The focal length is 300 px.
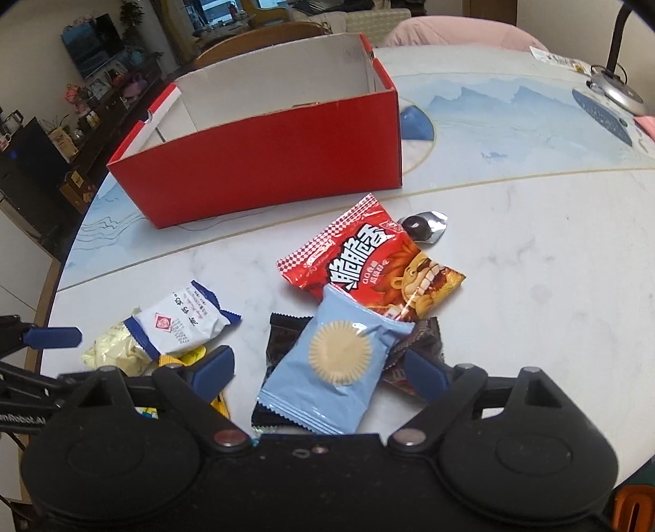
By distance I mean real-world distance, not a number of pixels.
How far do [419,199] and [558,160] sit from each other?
211 millimetres

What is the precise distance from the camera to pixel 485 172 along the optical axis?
274mm

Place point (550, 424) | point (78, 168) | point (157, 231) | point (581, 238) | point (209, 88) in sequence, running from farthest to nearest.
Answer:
point (78, 168), point (209, 88), point (157, 231), point (581, 238), point (550, 424)

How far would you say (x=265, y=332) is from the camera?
23.0cm

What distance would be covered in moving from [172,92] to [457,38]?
73.0 centimetres

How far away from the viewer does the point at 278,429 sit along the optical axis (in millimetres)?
188

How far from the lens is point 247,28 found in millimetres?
2422

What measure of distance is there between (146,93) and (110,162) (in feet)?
12.95

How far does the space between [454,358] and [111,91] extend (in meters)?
3.77

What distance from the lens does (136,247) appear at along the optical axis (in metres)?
0.32

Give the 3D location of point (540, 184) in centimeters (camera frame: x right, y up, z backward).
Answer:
(23.6, 10.2, -25.5)

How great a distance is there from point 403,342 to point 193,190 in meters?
0.23

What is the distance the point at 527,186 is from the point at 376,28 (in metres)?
1.85

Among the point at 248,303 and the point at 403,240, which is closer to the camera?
the point at 403,240

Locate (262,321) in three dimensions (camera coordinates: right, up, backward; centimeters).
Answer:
(-4.6, -3.3, -23.6)

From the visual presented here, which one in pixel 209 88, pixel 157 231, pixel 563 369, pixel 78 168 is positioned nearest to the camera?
pixel 563 369

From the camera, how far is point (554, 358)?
0.565ft

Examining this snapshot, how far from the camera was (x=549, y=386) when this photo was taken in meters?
0.07

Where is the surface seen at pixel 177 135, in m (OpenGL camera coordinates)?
(-0.199, 0.198, -0.353)

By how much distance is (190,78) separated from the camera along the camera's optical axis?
0.34 meters

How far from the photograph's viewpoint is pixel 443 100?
35.9 cm

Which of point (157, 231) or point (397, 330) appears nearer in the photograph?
point (397, 330)

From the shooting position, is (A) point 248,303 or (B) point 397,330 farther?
(A) point 248,303
